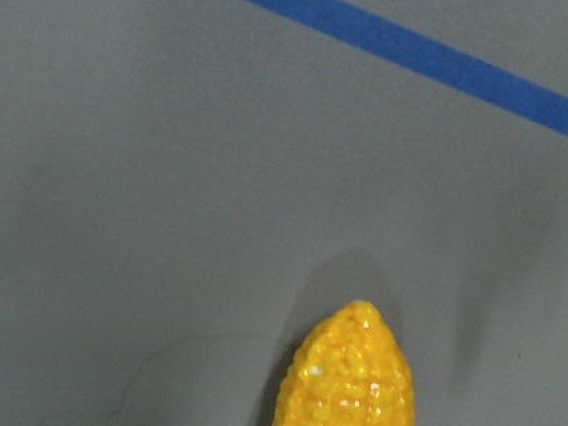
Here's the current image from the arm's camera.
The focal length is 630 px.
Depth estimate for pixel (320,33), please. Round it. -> The camera is 17 cm from pixel (320,33).
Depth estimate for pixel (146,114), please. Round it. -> The camera is 17 cm from pixel (146,114).
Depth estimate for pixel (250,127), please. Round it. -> The camera is 17 cm from pixel (250,127).
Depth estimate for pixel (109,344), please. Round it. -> The camera is 18 cm from pixel (109,344).
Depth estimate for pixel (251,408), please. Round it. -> The camera is 19 cm from pixel (251,408).
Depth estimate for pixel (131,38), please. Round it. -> The camera is 17 cm from pixel (131,38).
